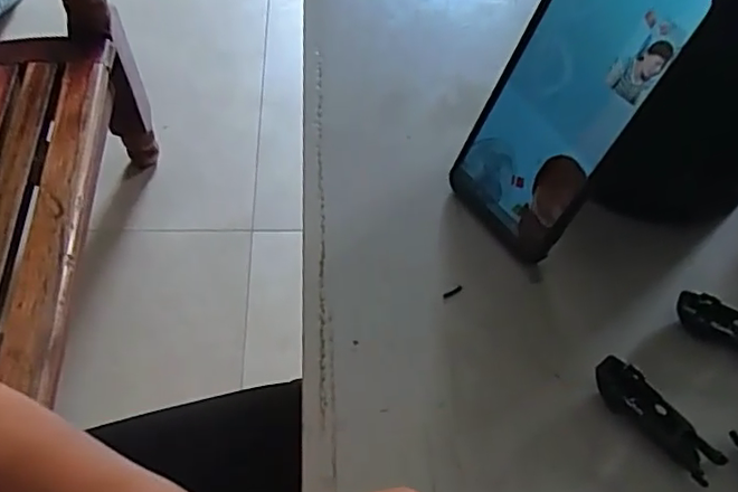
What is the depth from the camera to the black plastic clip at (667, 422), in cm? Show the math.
Edge pixels: (595, 370), (708, 483)
Physical span across the view ≈ 8.1 cm
Apparent span = √((708 - 595)² + (483 - 370)²) = 160 px
Focal length ≈ 640 px
Distance = focal length × physical span / apparent span = 640 × 8.1 / 160 = 32.4 cm
